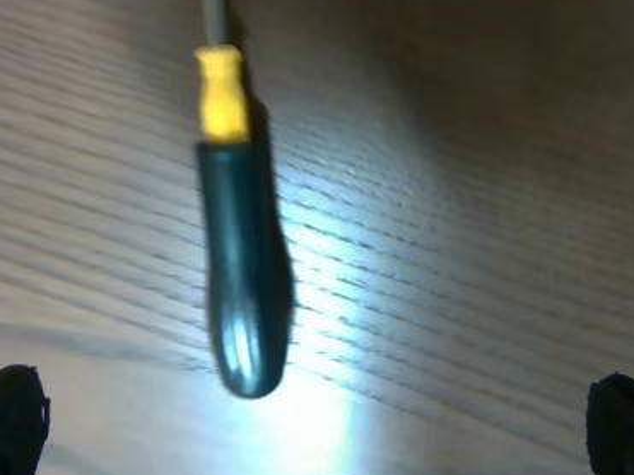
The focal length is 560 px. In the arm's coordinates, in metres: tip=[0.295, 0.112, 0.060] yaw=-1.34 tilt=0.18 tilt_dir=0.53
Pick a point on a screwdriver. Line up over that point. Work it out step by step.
Screwdriver: at (248, 262)
Where the gripper would land: (328, 249)
Error right in the image ≈ -0.021 m
Error up in the image ≈ 0.002 m
Image right, in the arm's axes = (cos(yaw), sin(yaw)) = (cos(-1.34), sin(-1.34)) = (0.229, -0.973)
Image up, in the arm's axes = (-sin(yaw), cos(yaw)) = (0.973, 0.229)
Move = error right × image right + error up × image up = -0.021 × (0.229, -0.973) + 0.002 × (0.973, 0.229) = (-0.003, 0.021) m
Goal = tip + move = (0.295, 0.112) + (-0.003, 0.021) = (0.292, 0.133) m
Length of the move = √((-0.003)² + 0.021²) = 0.021 m
Already lined up (within 0.02 m)? 0.021 ≥ 0.02, so no
